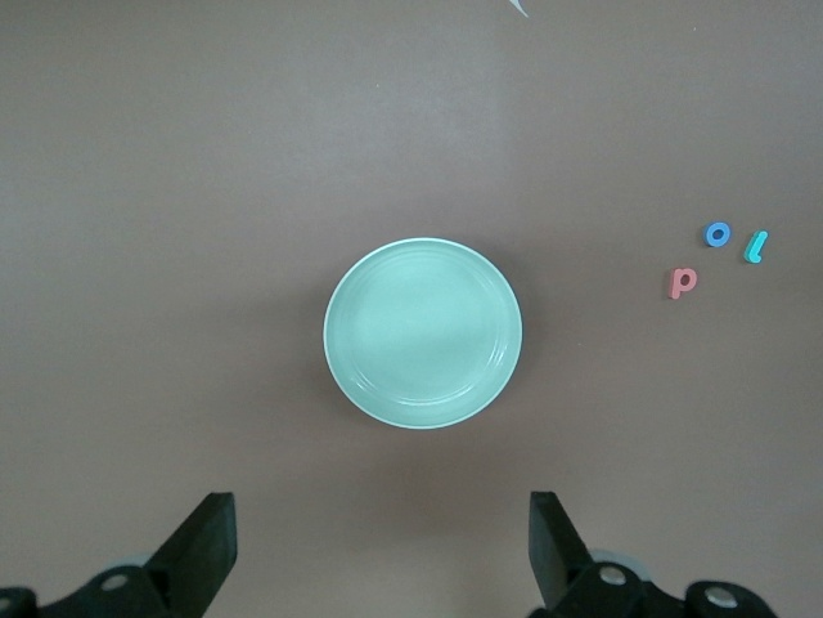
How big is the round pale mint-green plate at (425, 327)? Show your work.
Real span ≈ 19.6 cm
Opposite edges: (324, 333), (521, 333)
Apparent span = 521 - 324 = 197 px
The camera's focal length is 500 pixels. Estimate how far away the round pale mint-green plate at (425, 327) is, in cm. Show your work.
Depth = focal length * real span / apparent span = 500 * 19.6 / 197 = 49.7 cm
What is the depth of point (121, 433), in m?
0.535
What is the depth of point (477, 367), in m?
0.525
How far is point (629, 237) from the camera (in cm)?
50.8
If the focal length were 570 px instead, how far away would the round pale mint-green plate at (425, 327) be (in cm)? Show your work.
Depth = focal length * real span / apparent span = 570 * 19.6 / 197 = 56.7 cm
